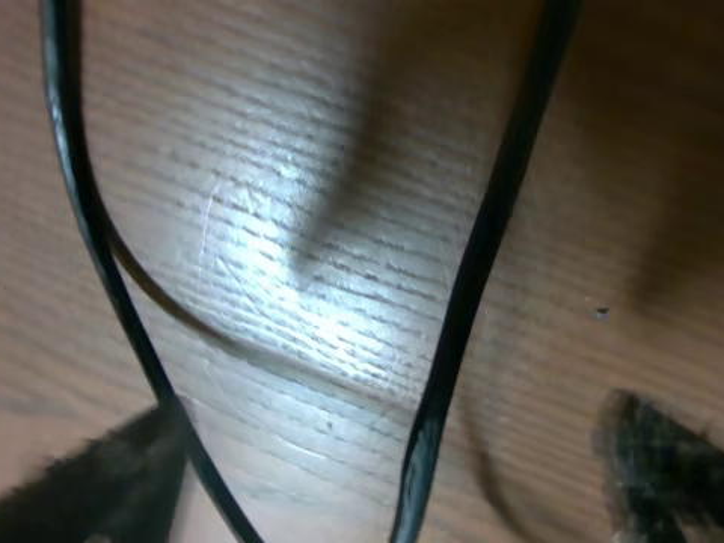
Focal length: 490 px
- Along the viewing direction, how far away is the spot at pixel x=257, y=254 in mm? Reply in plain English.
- By my estimate, the spot at pixel x=257, y=254 is 122 mm from the camera.
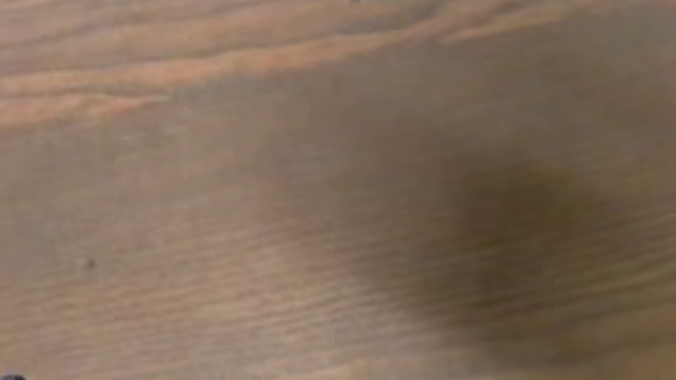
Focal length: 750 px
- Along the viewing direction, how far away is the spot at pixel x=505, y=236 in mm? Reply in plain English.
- By my estimate, the spot at pixel x=505, y=236 is 323 mm from the camera.
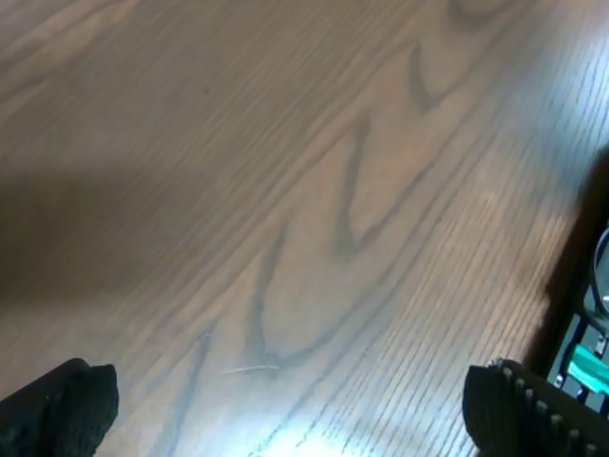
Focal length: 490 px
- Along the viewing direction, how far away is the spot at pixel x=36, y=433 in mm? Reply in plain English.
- By my estimate, the spot at pixel x=36, y=433 is 76 mm from the camera.
